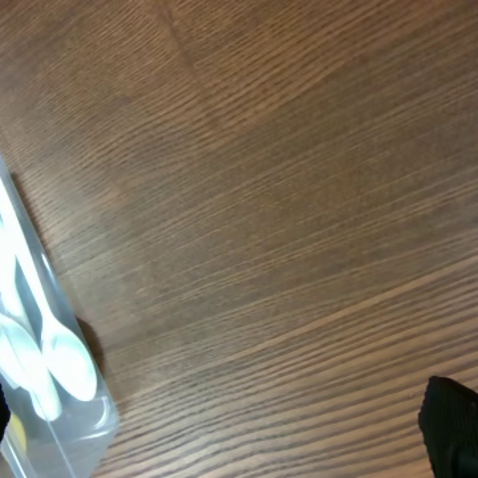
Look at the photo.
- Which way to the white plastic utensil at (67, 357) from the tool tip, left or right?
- Left
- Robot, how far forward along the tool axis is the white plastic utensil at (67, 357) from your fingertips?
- 0.168 metres
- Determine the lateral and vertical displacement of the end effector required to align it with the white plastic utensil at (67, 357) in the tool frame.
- Left: 0.104 metres and down: 0.132 metres
